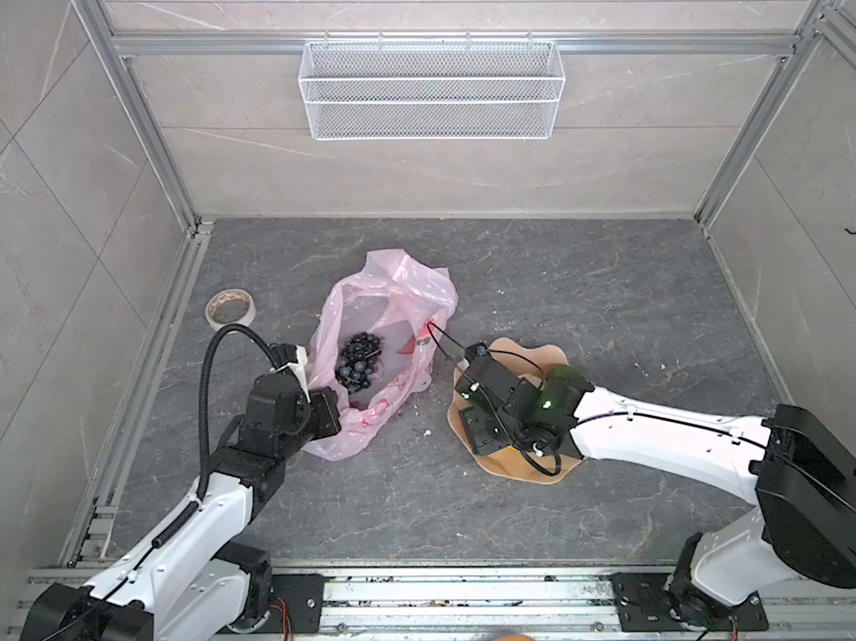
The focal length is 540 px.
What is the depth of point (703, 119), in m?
1.078
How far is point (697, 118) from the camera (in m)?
1.068
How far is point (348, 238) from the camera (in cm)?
119.5
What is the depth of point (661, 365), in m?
0.998
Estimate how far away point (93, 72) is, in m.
0.915
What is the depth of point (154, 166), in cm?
111.3
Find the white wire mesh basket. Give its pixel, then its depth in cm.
(350, 96), 95.6 cm
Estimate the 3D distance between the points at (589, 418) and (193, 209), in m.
1.014
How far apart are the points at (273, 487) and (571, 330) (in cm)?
63.0
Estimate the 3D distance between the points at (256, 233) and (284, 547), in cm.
65.7
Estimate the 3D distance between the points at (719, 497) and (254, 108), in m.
1.053
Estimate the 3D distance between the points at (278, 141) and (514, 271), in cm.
55.7
